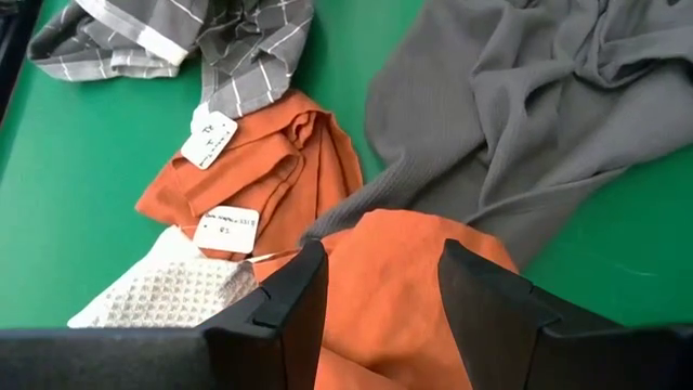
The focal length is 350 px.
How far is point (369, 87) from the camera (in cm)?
33.8
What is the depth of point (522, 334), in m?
0.062
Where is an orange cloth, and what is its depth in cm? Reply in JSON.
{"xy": [285, 171], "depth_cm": 29.6}
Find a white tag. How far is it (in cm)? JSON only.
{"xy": [227, 228], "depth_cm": 28.5}
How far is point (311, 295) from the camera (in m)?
0.077
